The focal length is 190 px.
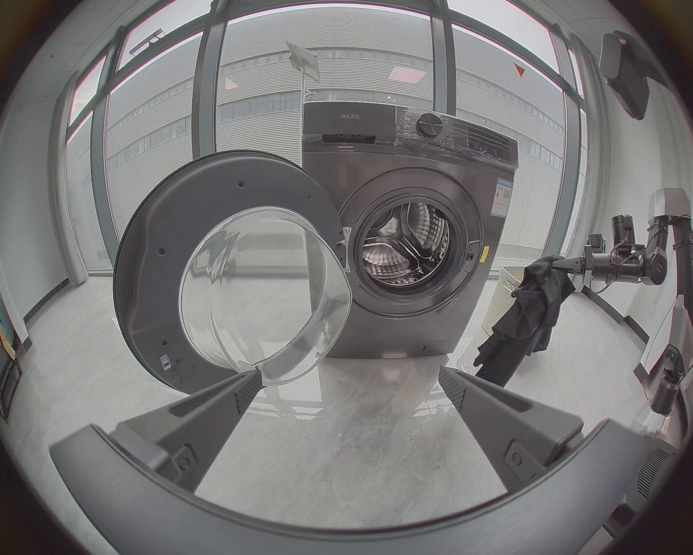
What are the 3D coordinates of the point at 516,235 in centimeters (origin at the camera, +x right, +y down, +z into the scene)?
(153.2, -37.9, 130.0)

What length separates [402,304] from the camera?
0.597m

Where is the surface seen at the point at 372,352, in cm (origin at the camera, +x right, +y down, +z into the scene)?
(10.5, 29.3, 70.5)

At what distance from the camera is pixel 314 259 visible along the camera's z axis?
13.89 inches

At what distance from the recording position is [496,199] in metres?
0.421

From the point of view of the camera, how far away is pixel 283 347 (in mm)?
380

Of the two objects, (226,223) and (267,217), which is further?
(267,217)

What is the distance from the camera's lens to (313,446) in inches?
17.18

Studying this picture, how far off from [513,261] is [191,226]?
7.191 feet

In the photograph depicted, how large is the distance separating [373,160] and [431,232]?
508mm

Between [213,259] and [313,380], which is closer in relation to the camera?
[213,259]

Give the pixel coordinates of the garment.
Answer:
(530,310)

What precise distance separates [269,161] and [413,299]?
0.540 meters

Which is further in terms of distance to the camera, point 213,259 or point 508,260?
point 508,260

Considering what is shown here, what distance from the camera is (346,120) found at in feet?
1.129

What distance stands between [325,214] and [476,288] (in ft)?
1.829

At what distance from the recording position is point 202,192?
0.178m

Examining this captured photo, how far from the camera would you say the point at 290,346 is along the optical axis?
15.35 inches
